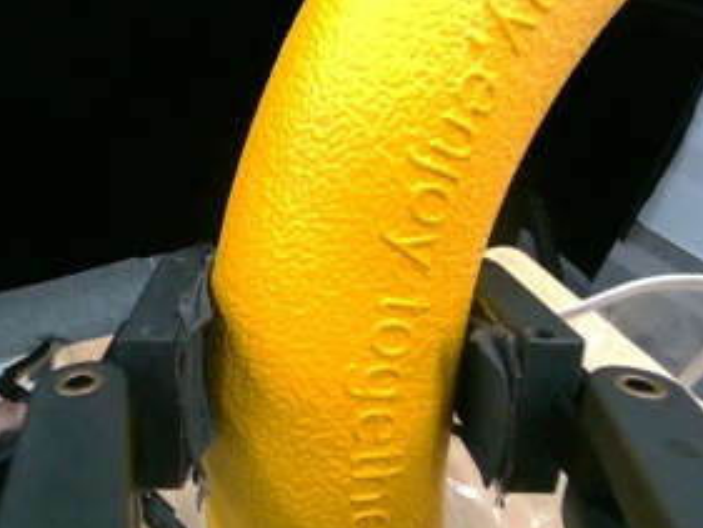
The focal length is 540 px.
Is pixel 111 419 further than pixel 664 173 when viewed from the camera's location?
No

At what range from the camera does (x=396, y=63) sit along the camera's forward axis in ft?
0.232

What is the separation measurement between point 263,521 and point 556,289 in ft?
2.066

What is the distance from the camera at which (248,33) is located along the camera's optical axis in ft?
3.476

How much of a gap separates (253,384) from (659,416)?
0.170 ft

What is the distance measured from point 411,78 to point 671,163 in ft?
6.202

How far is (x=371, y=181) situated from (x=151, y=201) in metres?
1.209

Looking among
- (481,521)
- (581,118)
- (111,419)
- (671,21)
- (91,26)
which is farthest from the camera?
(581,118)

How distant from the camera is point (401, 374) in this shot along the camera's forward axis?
0.262ft

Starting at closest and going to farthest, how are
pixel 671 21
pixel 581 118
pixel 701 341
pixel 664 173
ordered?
pixel 701 341, pixel 671 21, pixel 581 118, pixel 664 173

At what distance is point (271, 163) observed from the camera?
0.251 ft

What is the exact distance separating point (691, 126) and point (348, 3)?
1.857 meters

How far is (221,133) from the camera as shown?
1171mm

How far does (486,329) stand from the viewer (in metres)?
0.086

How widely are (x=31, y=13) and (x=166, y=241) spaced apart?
0.579 metres

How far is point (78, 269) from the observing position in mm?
1198

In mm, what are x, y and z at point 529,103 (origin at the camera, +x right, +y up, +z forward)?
(24, 22, 78)

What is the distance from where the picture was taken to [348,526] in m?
0.083

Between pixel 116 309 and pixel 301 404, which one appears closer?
pixel 301 404

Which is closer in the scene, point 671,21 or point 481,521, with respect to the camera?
point 481,521

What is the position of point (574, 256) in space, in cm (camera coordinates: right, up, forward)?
(60.9, 2.2, 160.3)

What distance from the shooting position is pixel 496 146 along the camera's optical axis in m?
0.077

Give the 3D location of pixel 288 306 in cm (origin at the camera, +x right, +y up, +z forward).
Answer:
(-0.9, -0.6, 7.7)
